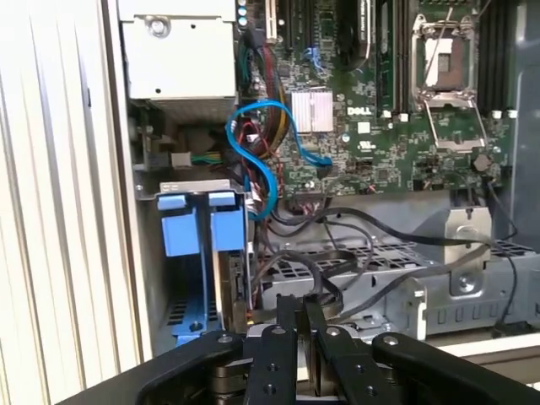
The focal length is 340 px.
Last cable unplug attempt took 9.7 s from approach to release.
How far away does the green motherboard at (x=388, y=127) sit from the point where this was shot (metres)? Digits only. 0.374
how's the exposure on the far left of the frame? Very bright, close to washed out.
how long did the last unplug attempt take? 9.7 s
From the viewpoint of this shot, is the spot at (x=234, y=291) under 0.13 m away? (Y/N) N
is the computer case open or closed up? It's open, with the board and cabling exposed.
Need depth of the drive cage at (x=395, y=305) from the camera. Measure in metres. Digits only. 0.293
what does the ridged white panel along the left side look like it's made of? It looks like painted corrugated metal, though that's judging by eye only.
